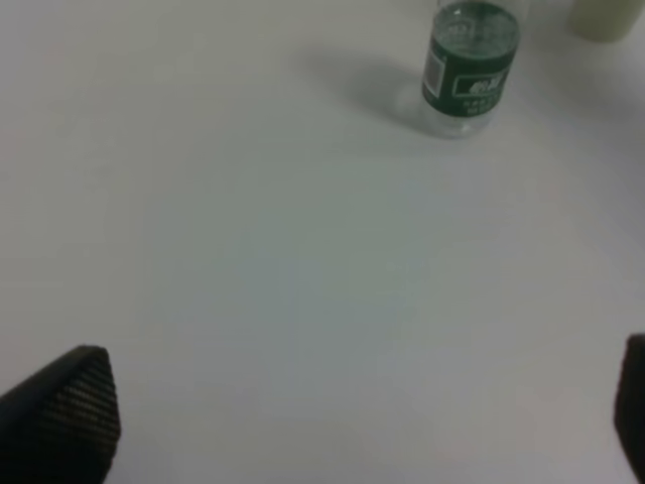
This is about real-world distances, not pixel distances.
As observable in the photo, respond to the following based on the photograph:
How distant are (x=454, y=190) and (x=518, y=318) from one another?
0.317 feet

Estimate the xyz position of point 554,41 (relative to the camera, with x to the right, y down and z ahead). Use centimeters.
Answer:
(18.2, -16.4, 49.4)

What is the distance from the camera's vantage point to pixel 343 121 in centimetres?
42.8

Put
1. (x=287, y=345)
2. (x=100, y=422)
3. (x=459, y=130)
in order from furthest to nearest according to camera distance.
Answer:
(x=459, y=130) → (x=287, y=345) → (x=100, y=422)

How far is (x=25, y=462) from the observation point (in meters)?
0.093

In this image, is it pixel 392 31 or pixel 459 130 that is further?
pixel 392 31

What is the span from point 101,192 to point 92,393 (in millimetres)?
293

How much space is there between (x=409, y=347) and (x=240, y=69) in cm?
25.6

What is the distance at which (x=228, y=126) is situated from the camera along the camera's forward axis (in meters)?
0.423

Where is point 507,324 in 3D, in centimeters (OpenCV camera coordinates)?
(9.8, 4.2, 33.4)

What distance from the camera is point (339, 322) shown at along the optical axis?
1.088 feet

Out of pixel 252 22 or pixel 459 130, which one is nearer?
pixel 459 130

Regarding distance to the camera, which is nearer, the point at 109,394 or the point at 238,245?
the point at 109,394

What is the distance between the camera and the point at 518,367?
0.318 meters

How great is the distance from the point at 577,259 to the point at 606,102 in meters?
0.153

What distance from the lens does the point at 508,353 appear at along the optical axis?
32.3 centimetres

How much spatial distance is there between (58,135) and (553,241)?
327mm

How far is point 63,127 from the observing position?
1.372 feet

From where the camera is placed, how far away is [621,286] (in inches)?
13.80

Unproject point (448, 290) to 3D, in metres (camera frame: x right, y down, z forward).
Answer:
(0.068, 0.025, 0.346)

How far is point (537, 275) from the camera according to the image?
35.3 cm

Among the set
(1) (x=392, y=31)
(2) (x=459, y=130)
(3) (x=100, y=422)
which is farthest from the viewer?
(1) (x=392, y=31)

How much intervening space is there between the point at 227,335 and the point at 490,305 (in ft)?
0.477
